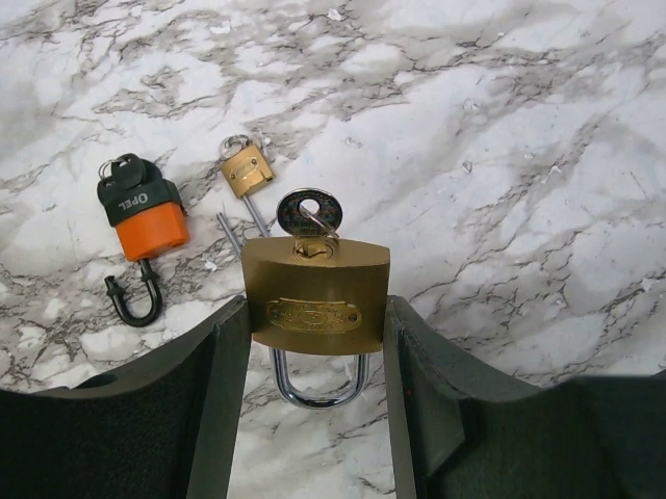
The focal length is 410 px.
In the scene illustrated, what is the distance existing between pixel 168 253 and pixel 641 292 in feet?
1.01

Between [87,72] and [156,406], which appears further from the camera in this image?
[87,72]

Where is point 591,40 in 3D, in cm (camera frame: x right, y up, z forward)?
(18.0, 15.2, 28.4)

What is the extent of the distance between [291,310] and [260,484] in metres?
0.17

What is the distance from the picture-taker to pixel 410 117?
0.28 metres

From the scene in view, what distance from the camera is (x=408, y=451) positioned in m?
0.09

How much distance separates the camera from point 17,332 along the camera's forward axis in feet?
0.90

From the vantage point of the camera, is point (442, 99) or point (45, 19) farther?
point (45, 19)

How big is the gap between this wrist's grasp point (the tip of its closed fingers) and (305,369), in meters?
0.12

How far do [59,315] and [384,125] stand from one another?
257mm

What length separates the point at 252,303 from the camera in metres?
0.14

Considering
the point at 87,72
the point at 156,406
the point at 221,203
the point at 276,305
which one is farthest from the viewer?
the point at 87,72

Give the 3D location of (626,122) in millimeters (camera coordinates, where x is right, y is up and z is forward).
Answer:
(196, 90, 272)

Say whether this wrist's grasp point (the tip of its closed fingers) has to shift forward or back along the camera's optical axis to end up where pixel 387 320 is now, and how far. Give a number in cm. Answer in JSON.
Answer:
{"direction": "back", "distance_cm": 2.4}

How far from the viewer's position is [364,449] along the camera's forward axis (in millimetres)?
247

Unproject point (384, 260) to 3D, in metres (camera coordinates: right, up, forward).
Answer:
(0.016, -0.002, 0.134)

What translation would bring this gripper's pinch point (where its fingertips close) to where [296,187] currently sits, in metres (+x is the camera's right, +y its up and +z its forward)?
(-0.021, 0.065, 0.130)

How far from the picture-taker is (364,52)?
294mm

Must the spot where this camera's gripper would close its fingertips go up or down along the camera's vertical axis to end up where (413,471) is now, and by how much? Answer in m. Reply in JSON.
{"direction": "down", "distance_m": 0.027}

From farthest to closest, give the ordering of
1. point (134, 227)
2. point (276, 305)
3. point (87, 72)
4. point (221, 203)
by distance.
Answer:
point (87, 72) > point (221, 203) > point (134, 227) > point (276, 305)

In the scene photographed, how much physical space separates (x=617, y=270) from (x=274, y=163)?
23.5 centimetres

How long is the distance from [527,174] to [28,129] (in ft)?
1.18

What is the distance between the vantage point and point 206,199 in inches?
11.11

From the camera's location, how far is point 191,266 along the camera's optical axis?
0.900 ft

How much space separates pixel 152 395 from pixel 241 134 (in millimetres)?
251

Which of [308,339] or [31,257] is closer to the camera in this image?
[308,339]

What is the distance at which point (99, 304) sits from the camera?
0.27 meters
